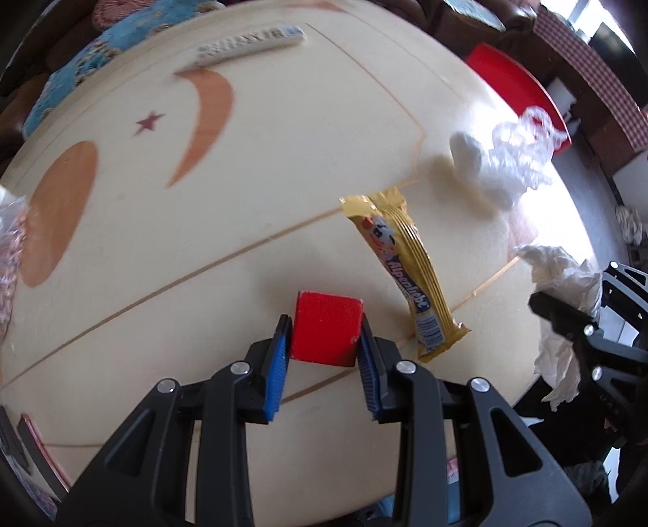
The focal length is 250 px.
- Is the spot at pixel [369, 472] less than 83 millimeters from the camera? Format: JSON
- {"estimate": false}
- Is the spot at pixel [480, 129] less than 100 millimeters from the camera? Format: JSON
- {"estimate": false}
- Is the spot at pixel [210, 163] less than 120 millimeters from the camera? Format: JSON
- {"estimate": false}
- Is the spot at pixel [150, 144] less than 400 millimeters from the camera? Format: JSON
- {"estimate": true}
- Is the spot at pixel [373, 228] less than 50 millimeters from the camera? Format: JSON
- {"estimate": false}
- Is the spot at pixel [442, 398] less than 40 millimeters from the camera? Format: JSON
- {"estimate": false}
